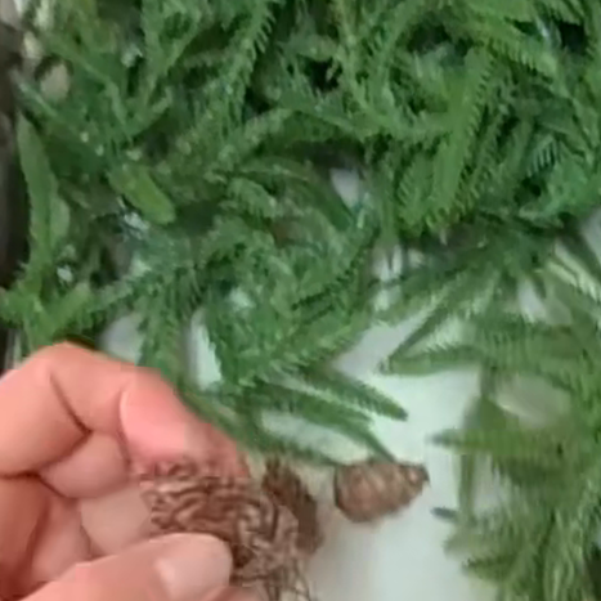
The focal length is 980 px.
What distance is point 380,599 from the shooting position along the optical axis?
0.355 meters

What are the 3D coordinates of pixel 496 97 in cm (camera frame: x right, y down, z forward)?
(7.3, -7.6, 36.0)

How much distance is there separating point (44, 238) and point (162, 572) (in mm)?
211

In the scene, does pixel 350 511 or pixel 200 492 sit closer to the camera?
pixel 200 492

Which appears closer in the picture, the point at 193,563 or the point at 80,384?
the point at 193,563

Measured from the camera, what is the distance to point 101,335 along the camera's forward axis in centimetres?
42.2

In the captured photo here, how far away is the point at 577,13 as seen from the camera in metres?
0.371

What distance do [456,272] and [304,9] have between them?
125mm

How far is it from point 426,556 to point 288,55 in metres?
0.208

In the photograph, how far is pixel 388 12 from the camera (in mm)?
375

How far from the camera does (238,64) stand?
1.240 ft

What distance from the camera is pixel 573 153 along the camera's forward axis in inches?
14.40

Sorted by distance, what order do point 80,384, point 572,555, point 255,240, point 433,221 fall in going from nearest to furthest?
point 80,384, point 572,555, point 433,221, point 255,240

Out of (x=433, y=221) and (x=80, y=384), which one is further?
(x=433, y=221)

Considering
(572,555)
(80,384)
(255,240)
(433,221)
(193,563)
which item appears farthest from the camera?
(255,240)

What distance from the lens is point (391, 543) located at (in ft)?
1.194

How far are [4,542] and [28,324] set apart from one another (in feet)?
0.480

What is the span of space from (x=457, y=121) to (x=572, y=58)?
0.196ft

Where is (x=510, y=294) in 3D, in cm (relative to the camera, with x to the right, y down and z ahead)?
(8.9, -0.3, 41.0)

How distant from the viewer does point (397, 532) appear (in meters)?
0.365

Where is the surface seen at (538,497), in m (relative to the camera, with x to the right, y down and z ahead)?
(0.081, 0.067, 0.328)

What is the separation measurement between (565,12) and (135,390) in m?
0.236

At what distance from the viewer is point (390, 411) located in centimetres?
38.7
